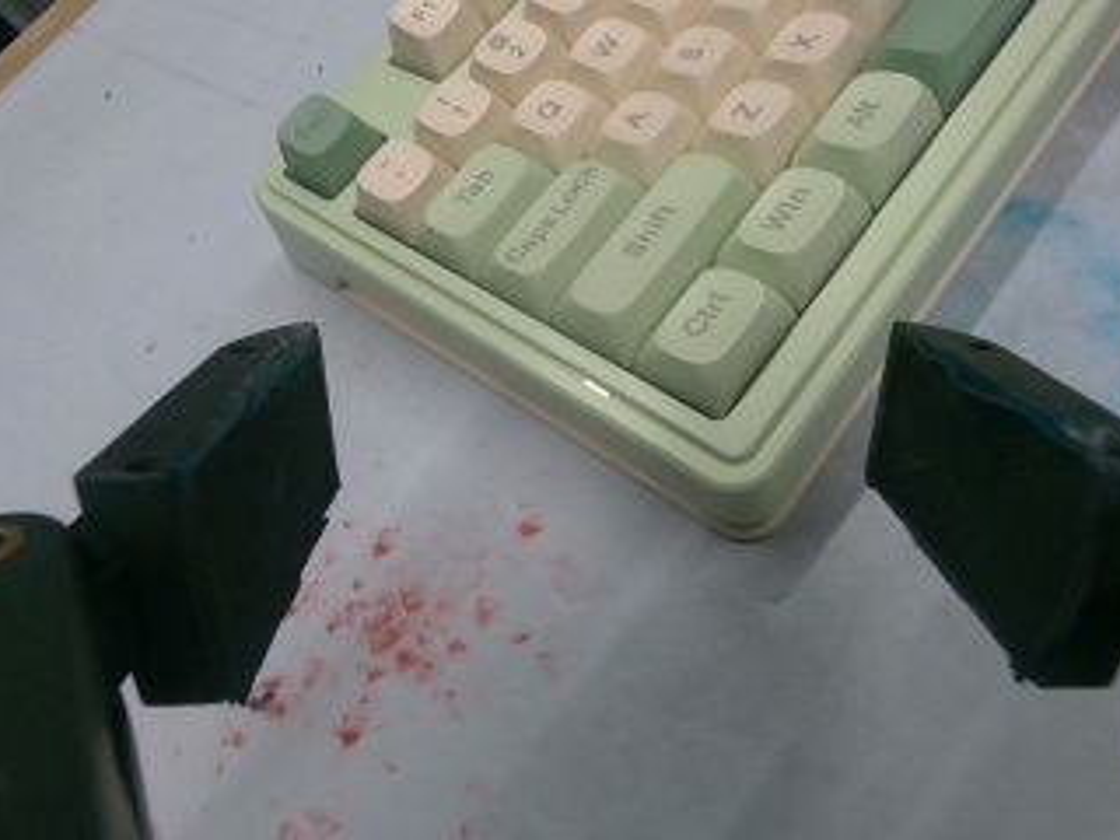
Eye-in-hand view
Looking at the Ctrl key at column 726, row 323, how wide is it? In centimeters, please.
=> 1.6 cm
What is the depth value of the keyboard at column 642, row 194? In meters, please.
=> 0.142 m
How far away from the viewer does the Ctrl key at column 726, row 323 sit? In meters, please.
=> 0.120 m
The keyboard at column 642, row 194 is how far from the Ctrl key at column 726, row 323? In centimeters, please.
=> 3.7 cm
